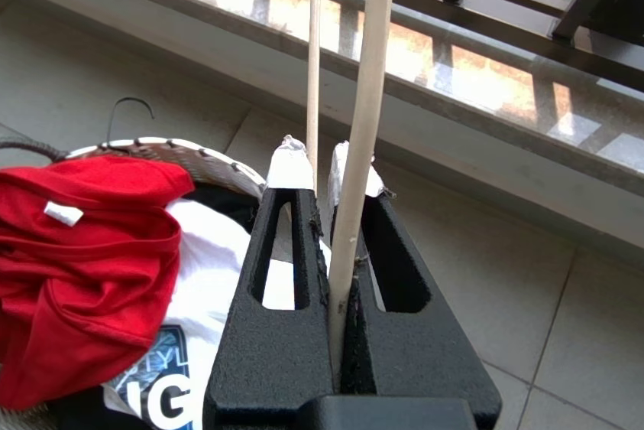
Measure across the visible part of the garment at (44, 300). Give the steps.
True size ≈ 20.0 cm
Edge pixels: (37, 167), (50, 398)
Size in the image = sqrt((50 - 37)^2 + (398 - 167)^2) = 231 px
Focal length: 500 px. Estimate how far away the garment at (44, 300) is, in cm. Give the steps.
Distance = focal length * true size / size in the image = 500 * 20.0 / 231 = 43.3 cm
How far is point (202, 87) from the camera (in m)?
0.923
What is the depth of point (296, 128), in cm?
89.4
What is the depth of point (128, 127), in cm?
91.5
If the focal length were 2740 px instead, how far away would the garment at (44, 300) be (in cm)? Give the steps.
Distance = focal length * true size / size in the image = 2740 * 20.0 / 231 = 237.2 cm
